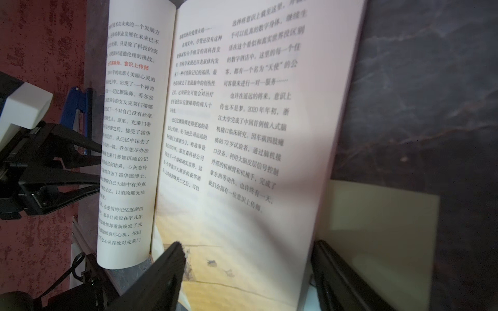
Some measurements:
- lateral move to align with the page at x=140, y=20: 101 mm left.
- forward gap from the jaw tips along the gripper's axis to the page at x=140, y=20: 137 mm.
